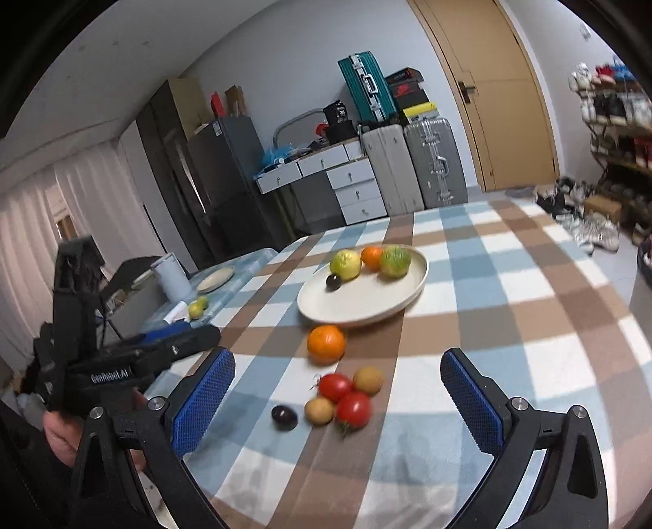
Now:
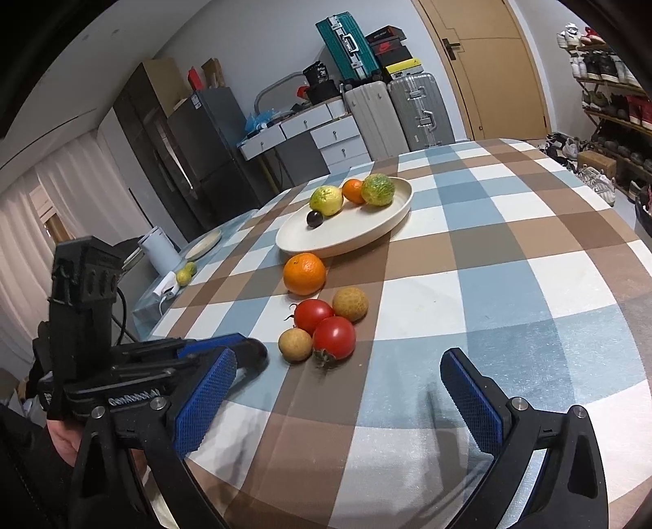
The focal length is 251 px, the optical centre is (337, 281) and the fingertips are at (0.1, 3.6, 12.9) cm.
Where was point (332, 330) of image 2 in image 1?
[353, 404]
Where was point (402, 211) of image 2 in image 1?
[417, 290]
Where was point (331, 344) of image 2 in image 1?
[352, 415]
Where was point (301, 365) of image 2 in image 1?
[323, 428]
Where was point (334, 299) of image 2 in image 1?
[354, 378]
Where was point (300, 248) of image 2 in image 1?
[323, 318]
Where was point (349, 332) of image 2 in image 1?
[367, 405]
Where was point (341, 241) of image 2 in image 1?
[361, 318]
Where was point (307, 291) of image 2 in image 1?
[327, 360]
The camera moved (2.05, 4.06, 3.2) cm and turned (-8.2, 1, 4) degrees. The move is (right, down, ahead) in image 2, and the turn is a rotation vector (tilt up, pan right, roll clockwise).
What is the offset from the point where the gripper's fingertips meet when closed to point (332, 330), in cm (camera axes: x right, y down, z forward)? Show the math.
Same point in image 1: (353, 404)
Lens distortion: too large to triangulate
Estimated depth ~ 17.2 cm
Right of the camera = (x - centre x) * depth / focal length = (332 - 337) * 17.2 / 251 = -0.3 cm
Down from the camera = (y - centre y) * depth / focal length = (330 - 281) * 17.2 / 251 = 3.4 cm
From the fingertips = (right, down, depth) - fingertips = (-0.3, 3.4, 17.2) - (0.1, 3.6, 12.9) = (-0.4, -0.2, 4.3) cm
Between the fingers? no
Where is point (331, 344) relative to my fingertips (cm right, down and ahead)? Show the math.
Same point in image 1: (352, 415)
Lens distortion: too large to triangulate
Estimated depth ~ 16.8 cm
Right of the camera = (x - centre x) * depth / focal length = (331 - 337) * 16.8 / 251 = -0.4 cm
Down from the camera = (y - centre y) * depth / focal length = (344 - 281) * 16.8 / 251 = 4.2 cm
From the fingertips = (right, down, depth) - fingertips = (-0.4, 4.2, 16.8) - (0.1, 3.6, 12.9) = (-0.5, 0.6, 3.9) cm
Between the fingers? no
